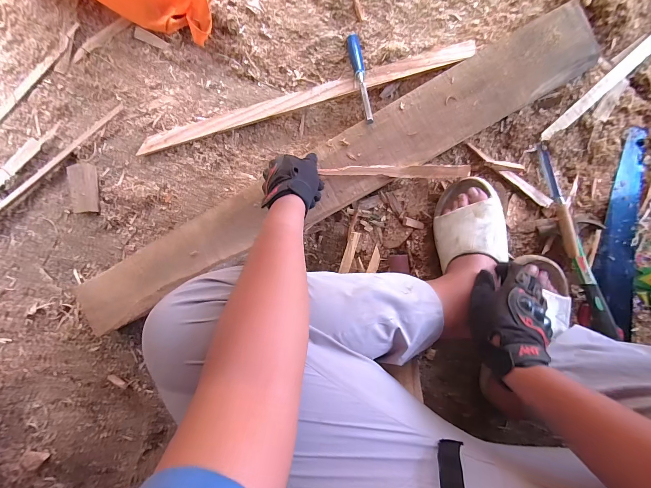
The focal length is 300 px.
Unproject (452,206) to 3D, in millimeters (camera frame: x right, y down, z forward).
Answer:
(239, -70, 559)

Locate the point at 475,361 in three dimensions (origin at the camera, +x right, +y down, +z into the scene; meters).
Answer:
(0.296, 0.232, 0.585)

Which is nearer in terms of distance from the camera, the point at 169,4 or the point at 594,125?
the point at 594,125

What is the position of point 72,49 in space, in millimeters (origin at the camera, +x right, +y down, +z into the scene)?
(-568, -436, 666)

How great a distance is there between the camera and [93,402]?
67.4cm

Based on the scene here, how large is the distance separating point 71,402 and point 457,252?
88.4cm

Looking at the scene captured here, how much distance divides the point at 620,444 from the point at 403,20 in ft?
2.411

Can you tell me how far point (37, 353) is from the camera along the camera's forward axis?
678mm

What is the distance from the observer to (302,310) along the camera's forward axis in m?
0.334

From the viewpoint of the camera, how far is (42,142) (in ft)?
2.223

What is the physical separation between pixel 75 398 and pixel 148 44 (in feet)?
2.678

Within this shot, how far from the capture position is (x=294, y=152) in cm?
63.8

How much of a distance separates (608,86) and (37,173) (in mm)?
1184

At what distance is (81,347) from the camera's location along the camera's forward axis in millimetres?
675

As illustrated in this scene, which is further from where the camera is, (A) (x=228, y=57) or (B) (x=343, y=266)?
(A) (x=228, y=57)

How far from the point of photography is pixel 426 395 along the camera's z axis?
0.605m

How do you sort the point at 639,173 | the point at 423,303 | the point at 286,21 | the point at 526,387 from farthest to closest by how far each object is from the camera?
the point at 286,21
the point at 639,173
the point at 423,303
the point at 526,387

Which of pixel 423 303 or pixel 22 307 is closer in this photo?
pixel 423 303

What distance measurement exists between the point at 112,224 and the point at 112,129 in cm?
21.0

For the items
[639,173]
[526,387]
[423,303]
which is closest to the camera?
[526,387]

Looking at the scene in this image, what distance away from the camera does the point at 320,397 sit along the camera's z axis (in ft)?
1.109

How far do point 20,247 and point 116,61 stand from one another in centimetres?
47.7

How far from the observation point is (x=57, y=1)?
664 mm
